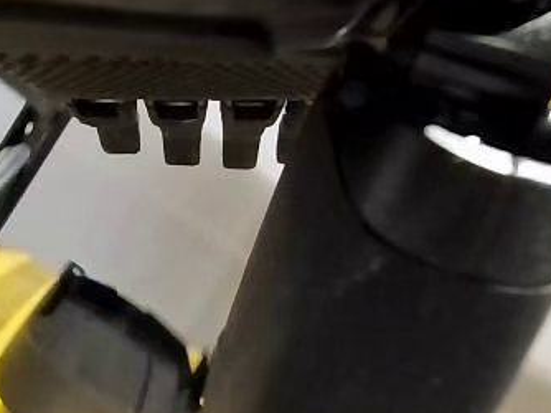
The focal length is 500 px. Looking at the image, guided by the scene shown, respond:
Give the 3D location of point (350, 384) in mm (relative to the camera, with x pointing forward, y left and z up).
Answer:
(65, -9, -22)

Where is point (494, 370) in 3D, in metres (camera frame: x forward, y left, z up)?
(0.063, -0.026, -0.019)

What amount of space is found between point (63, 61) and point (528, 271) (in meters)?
0.07

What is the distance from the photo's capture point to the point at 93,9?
0.165 feet

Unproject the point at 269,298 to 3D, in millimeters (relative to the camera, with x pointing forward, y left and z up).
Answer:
(69, 1, -12)

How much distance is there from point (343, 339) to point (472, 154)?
1.05 inches

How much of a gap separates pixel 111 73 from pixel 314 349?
0.161ft

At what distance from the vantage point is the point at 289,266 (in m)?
0.07

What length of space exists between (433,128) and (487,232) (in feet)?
0.04

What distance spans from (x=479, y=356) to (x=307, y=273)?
0.86 inches

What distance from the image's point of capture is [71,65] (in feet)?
0.23

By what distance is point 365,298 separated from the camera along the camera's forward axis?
62 millimetres

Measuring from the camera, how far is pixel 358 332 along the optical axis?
2.49 inches

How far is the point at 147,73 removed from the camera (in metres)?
0.07

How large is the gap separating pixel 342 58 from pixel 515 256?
0.03 meters

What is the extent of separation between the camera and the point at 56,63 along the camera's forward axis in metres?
0.07

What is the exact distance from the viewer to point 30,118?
0.60 m

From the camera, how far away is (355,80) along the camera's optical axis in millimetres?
60
